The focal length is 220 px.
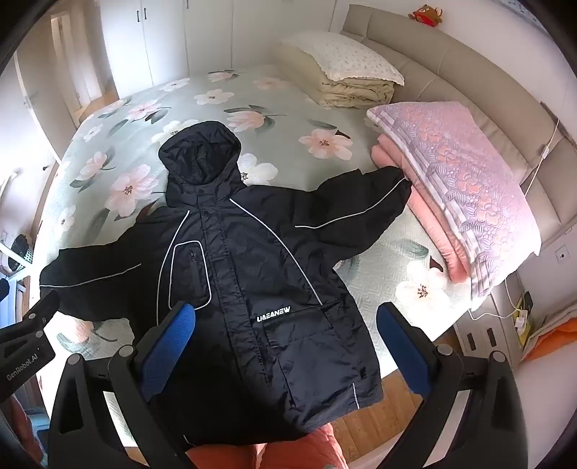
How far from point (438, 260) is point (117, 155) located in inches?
50.81

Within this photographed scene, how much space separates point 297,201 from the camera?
0.614 meters

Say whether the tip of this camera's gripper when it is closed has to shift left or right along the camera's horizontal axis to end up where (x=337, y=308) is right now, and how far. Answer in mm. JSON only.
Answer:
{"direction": "right", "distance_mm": 113}

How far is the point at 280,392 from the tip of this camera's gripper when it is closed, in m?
0.371

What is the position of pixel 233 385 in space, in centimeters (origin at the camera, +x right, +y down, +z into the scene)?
(-11.0, 29.8, 37.2)

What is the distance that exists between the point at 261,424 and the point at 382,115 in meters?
0.978

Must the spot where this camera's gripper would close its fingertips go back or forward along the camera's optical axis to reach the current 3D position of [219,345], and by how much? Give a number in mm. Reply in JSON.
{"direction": "forward", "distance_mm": 286}

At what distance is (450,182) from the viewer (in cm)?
49.8

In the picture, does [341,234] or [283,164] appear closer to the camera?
[341,234]

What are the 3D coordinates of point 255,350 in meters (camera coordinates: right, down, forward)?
(-0.067, 0.231, 0.415)

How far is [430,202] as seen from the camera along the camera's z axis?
0.597m

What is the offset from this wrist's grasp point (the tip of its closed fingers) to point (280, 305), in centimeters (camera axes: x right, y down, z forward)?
(-1.8, 11.0, 34.4)

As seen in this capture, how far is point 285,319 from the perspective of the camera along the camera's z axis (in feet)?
1.500

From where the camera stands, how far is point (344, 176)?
59.2 cm

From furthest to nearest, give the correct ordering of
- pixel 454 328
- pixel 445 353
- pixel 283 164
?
1. pixel 454 328
2. pixel 283 164
3. pixel 445 353

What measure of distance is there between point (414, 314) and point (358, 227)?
292 mm

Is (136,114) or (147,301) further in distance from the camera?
(136,114)

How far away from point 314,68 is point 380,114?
0.498 meters

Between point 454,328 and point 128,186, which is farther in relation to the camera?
point 454,328

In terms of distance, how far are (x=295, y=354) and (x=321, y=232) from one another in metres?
0.303

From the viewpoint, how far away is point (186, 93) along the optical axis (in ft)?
3.132

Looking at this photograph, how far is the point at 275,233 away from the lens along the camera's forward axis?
1.836ft

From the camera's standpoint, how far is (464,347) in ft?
2.747

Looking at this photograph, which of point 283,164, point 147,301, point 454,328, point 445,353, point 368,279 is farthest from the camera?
point 454,328

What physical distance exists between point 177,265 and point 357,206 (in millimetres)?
490

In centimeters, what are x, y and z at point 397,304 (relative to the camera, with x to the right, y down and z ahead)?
(29.5, 17.6, 52.7)

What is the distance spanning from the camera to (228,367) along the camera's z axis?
1.279 ft
